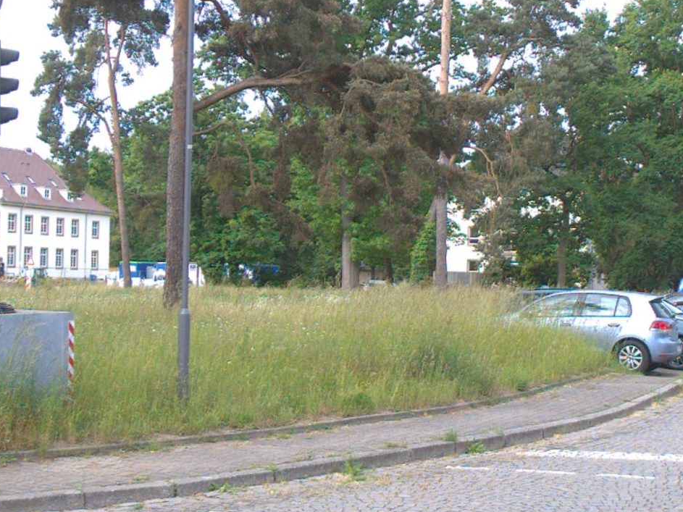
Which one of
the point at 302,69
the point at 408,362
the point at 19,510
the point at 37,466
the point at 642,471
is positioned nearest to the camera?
the point at 19,510

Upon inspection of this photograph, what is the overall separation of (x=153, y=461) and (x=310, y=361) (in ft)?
11.6

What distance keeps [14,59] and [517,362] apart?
8.80 metres

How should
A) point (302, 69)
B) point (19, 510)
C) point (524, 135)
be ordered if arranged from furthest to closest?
point (524, 135) → point (302, 69) → point (19, 510)

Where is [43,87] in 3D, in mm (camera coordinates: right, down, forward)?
(-18413, -9963, 72408)

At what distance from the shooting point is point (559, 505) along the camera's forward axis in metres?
8.45

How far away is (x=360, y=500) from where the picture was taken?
340 inches

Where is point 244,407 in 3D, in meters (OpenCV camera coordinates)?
(-0.95, 1.42, 11.50)

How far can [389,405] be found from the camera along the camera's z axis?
1297 centimetres

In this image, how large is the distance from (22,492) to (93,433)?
1.80 meters

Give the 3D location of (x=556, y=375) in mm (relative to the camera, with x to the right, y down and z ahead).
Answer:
(3174, 1687, 17269)

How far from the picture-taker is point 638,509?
26.9ft

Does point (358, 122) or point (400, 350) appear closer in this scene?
point (400, 350)

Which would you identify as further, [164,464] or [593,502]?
[164,464]

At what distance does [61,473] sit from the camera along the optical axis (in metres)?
9.13

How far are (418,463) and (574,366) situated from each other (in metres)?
8.19

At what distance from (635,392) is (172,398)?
26.8ft

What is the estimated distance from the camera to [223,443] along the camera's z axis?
10.8 meters

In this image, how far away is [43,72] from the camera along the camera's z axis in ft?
239

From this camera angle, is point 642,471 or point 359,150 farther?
point 359,150

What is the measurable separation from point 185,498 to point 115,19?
21.9 metres

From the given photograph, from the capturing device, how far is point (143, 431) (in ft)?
33.9

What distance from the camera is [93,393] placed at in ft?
34.8
